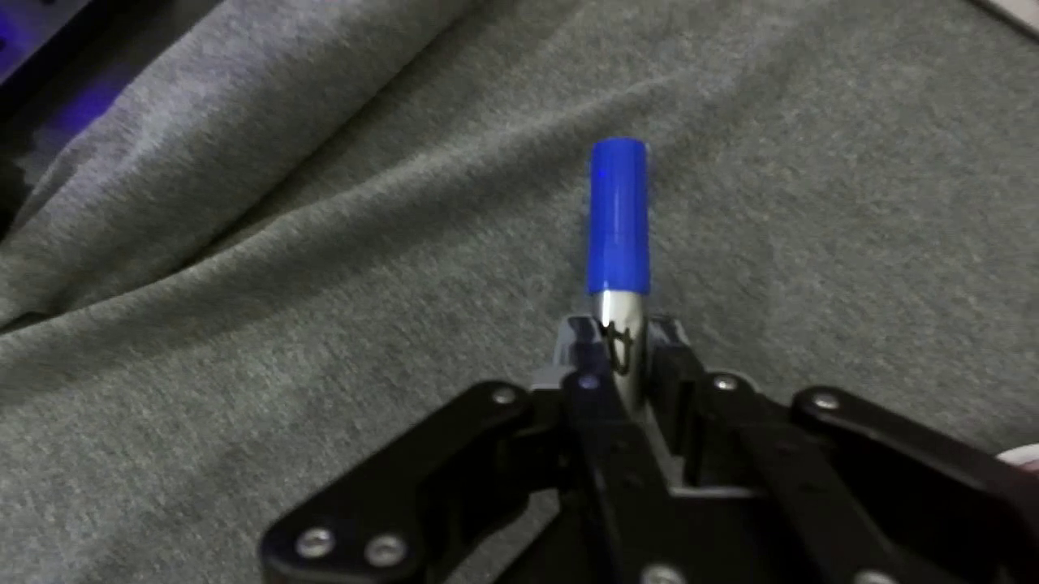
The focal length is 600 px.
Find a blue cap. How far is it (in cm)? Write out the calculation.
Location: (618, 234)
Endpoints: (590, 216), (647, 216)
Size in the image = 647 - 590 = 57 px
Physical size ≈ 1.6 cm
Depth = focal length * physical size / size in the image = 600 * 1.6 / 57 = 16.8 cm
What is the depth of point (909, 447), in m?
0.106
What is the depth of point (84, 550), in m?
0.188
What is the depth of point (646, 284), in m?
0.169
